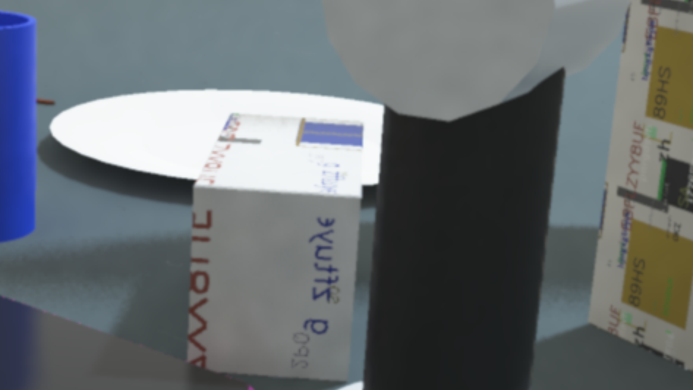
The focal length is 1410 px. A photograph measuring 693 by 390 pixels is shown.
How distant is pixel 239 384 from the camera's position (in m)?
0.514

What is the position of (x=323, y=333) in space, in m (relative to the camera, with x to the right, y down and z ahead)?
(-0.009, 0.053, 0.539)

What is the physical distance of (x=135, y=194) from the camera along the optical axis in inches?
31.12

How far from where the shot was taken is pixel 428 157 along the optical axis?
1.258 feet

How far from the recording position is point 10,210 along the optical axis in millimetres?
688

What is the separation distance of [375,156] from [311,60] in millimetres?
377

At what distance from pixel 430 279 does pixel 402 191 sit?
0.026 metres

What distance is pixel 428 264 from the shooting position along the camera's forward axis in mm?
390

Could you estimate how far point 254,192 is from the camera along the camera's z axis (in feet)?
1.723

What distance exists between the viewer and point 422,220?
0.388 metres

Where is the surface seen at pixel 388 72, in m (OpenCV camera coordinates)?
(0.011, -0.032, 0.372)

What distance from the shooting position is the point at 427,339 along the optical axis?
1.296 feet

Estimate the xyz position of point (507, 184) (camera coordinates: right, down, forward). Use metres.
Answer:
(0.044, -0.003, 0.384)

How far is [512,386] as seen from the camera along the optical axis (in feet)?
1.324

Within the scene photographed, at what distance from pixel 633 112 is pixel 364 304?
145 mm
